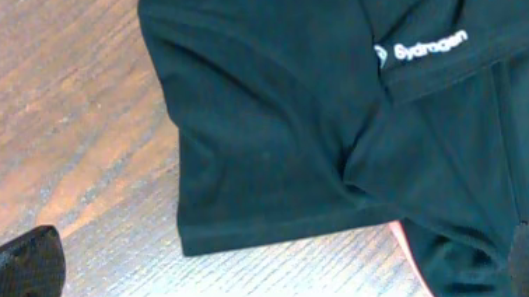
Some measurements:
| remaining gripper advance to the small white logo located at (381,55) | 8 inches |
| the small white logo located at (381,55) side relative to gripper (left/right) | right |
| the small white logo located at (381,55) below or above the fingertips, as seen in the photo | above |
